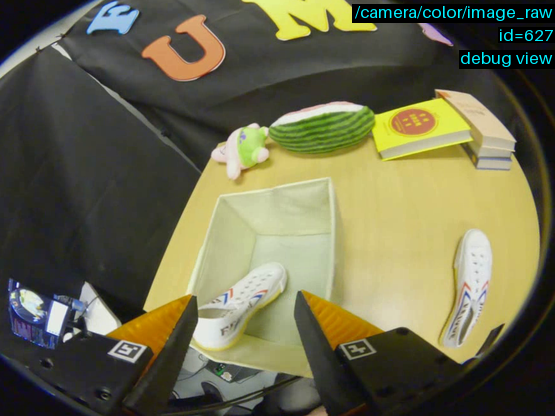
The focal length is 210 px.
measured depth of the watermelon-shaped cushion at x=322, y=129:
46.8 centimetres
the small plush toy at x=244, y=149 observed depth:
56.9 centimetres
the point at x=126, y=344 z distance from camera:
5.1 centimetres
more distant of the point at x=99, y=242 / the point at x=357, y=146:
The point at x=99, y=242
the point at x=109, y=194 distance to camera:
70.3 centimetres
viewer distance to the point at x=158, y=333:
7.4 centimetres
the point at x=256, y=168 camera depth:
68.1 centimetres
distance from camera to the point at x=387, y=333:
7.2 centimetres
